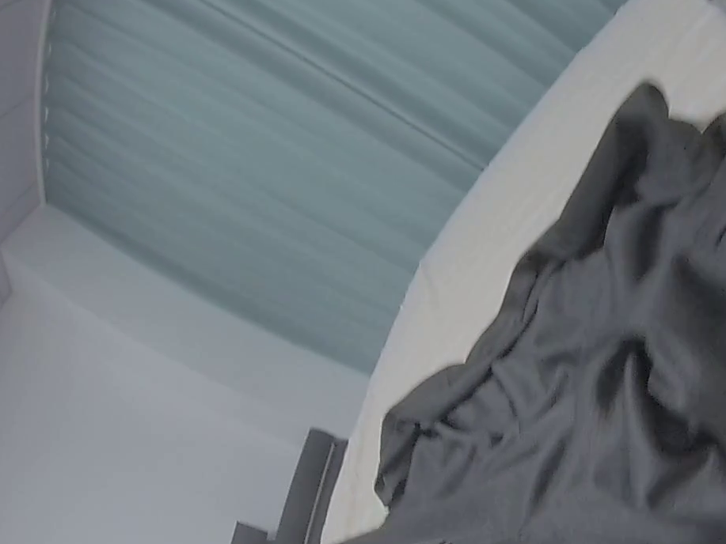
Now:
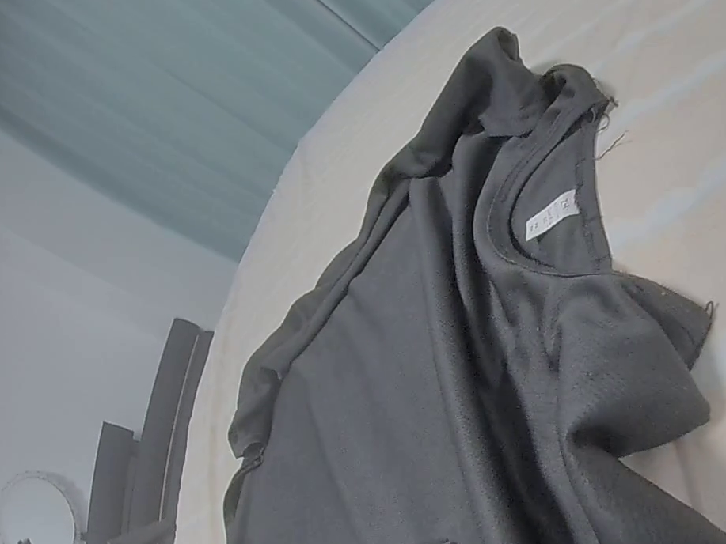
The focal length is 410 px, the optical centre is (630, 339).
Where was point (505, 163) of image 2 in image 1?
[682, 228]
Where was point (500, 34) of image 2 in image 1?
[649, 89]
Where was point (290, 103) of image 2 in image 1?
[406, 227]
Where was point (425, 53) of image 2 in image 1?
[535, 155]
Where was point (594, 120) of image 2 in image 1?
out of view
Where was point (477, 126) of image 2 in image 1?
[632, 197]
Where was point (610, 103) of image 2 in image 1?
out of view
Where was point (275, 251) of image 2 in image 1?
[406, 362]
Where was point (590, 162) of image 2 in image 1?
out of view
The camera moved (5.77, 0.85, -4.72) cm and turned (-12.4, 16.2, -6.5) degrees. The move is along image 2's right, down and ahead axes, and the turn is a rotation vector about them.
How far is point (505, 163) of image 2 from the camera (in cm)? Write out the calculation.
In image 1: (682, 228)
Lens distortion: too large to triangulate
Depth ≈ 24.2 cm
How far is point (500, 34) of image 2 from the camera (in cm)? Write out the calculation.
In image 1: (649, 89)
Lens distortion: too large to triangulate
Depth ≈ 21.3 cm
